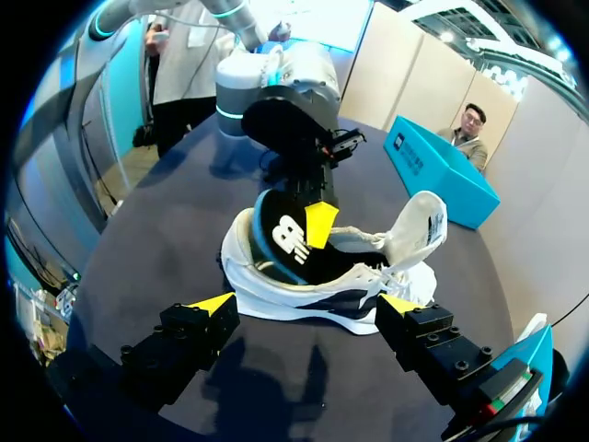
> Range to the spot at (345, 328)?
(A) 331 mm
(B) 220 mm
B
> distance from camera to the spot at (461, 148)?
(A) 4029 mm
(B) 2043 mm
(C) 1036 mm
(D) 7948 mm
C
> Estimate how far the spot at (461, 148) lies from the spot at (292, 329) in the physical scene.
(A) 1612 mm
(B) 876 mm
A
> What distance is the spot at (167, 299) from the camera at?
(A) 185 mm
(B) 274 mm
A
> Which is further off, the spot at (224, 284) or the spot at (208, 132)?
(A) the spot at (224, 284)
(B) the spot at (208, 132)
B
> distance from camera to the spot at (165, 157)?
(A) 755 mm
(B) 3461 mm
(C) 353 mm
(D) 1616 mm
C
